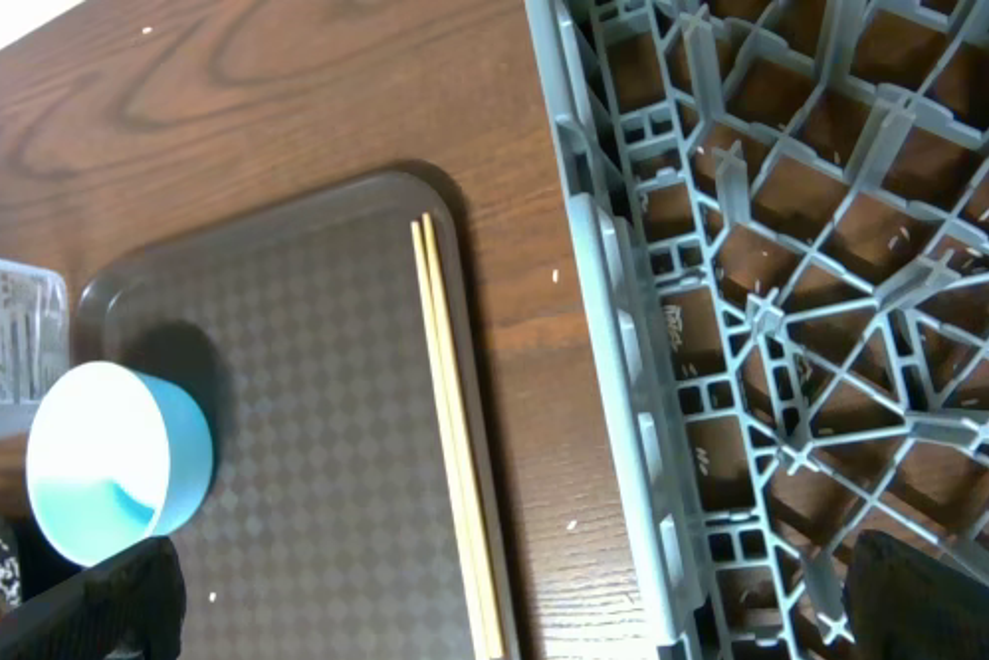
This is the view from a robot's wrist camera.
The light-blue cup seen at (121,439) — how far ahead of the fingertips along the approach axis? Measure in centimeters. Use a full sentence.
The axial distance from the jaws to the light-blue cup seen at (121,439) is 28.9 centimetres.
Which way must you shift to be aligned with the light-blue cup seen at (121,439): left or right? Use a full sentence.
The side of the gripper that the light-blue cup seen at (121,439) is on is the left.
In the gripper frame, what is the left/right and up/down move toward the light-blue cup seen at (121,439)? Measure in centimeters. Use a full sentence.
Aligning the claw with the light-blue cup seen at (121,439) in the gripper frame takes 26.6 centimetres left and 15.7 centimetres down.
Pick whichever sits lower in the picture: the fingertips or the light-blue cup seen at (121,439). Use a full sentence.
The fingertips are lower in the picture.
